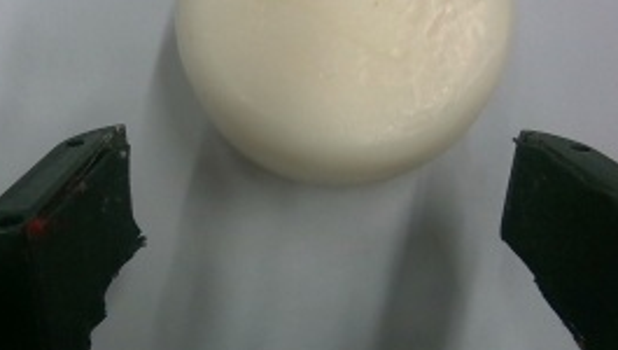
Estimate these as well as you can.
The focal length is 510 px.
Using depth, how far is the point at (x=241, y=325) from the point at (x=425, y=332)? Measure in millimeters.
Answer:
44 mm
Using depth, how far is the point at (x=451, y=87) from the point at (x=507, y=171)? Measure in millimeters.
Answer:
46 mm
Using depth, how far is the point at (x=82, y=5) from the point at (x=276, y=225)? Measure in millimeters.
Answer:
81 mm
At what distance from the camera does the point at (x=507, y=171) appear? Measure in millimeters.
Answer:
131 mm
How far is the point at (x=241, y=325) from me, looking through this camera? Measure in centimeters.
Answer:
12.4 cm
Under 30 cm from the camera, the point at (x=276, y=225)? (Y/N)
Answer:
Y
